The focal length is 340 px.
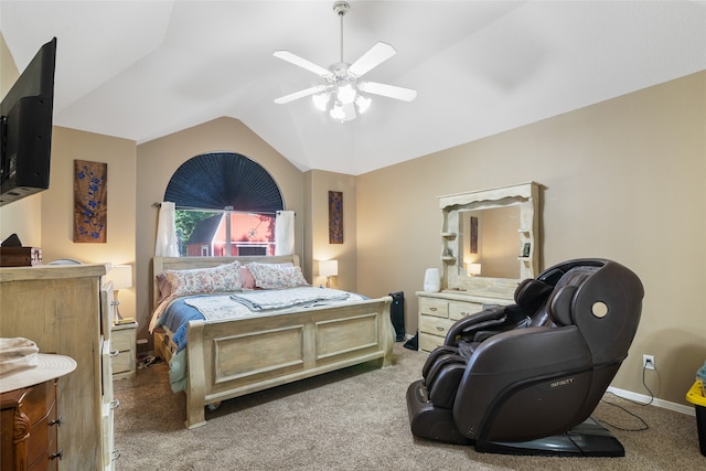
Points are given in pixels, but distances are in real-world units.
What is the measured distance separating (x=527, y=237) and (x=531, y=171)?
68 centimetres

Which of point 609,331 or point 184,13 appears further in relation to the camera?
point 184,13

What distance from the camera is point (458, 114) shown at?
3680 millimetres

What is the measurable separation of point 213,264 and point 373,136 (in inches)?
106

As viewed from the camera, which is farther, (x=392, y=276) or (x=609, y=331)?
(x=392, y=276)

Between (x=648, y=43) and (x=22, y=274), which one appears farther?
(x=648, y=43)

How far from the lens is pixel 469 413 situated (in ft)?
6.26

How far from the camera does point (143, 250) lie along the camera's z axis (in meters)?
3.92

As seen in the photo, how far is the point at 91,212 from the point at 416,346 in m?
3.76

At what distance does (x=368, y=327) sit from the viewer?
3.25 metres

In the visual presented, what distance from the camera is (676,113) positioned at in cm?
250

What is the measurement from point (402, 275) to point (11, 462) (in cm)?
423

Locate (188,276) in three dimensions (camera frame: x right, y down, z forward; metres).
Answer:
(-1.81, 0.45, 3.69)

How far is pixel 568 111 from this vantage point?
3088mm

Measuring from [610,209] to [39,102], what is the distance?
3590mm

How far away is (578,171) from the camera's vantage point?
9.89 feet

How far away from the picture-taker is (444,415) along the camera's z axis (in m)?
2.03

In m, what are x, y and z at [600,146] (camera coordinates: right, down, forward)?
(2.13, -0.77, 2.89)

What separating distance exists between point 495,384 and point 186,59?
10.8 ft

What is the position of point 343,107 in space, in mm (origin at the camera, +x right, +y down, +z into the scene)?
(-75, -1025, 2693)

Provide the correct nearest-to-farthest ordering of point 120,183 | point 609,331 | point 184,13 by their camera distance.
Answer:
point 609,331 → point 184,13 → point 120,183

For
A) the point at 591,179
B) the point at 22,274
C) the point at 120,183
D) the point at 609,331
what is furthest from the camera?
the point at 120,183

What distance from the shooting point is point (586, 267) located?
7.07 ft
